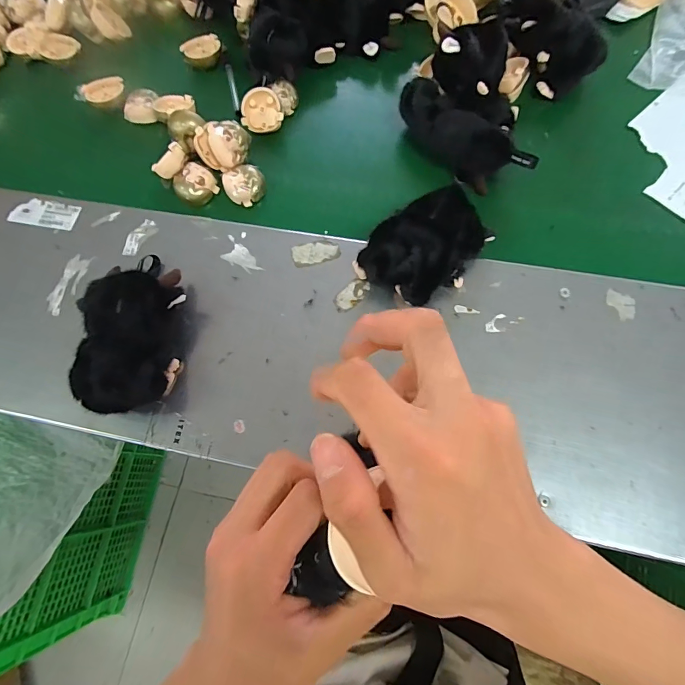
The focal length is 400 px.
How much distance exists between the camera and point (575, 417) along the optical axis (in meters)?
0.34

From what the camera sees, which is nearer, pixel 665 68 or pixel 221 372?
pixel 221 372

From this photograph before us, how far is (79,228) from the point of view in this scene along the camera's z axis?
437 millimetres

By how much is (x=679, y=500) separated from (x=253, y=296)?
16.03 inches

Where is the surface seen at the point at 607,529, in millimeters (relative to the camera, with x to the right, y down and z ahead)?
(209, 148, 315)

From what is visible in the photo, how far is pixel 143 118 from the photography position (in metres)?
0.50

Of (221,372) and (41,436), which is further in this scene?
(41,436)

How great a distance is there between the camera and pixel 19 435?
22.07 inches

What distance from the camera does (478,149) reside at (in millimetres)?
424

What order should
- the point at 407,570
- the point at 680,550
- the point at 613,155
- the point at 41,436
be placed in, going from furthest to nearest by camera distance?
the point at 41,436 > the point at 613,155 > the point at 680,550 > the point at 407,570

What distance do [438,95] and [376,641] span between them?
0.56m

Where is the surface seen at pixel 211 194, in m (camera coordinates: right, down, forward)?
(-0.154, -0.174, 0.468)

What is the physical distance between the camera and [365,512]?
0.490ft

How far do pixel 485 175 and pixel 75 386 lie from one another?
454mm

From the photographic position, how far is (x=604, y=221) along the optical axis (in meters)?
0.43

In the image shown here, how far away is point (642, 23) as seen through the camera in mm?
506

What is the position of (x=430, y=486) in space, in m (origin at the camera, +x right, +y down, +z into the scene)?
(0.032, 0.053, 0.146)

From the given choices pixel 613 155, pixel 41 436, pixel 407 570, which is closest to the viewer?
pixel 407 570

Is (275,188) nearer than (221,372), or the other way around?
(221,372)

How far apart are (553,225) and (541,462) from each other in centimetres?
25.6

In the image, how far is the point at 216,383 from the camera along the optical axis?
373 millimetres

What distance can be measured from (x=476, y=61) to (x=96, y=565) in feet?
3.50

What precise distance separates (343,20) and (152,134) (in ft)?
0.94
